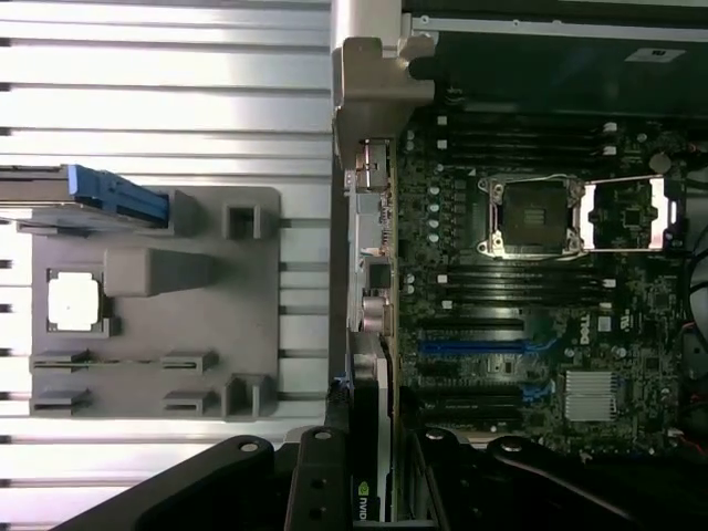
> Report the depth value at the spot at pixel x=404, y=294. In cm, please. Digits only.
38.1
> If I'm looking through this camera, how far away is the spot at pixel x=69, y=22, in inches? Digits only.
15.4
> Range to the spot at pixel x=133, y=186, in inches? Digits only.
11.7
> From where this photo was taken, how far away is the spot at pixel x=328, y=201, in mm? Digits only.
398
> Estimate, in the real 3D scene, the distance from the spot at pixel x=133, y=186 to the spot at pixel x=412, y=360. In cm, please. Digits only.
25.9
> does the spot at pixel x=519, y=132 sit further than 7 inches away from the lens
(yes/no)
yes
